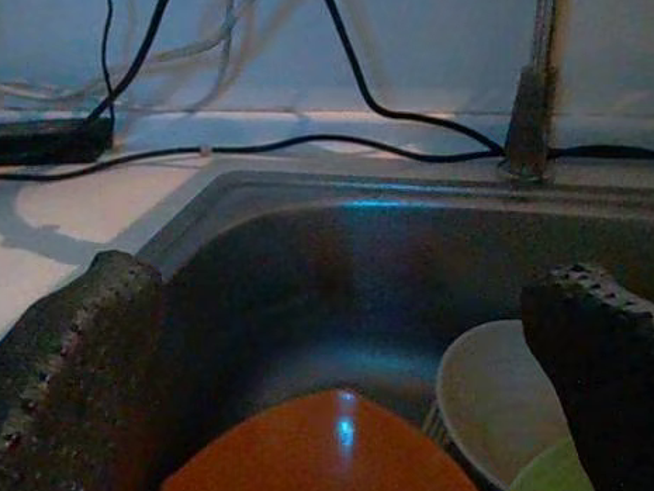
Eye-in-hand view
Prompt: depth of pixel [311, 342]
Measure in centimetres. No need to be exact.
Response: 49 centimetres.

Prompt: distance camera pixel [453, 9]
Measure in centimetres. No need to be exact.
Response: 46 centimetres.

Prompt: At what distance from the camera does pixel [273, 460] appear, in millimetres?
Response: 382 millimetres.

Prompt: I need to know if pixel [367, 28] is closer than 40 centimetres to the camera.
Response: No.

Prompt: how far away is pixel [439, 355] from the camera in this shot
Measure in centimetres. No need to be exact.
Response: 49 centimetres.

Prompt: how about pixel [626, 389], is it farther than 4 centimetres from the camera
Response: Yes.

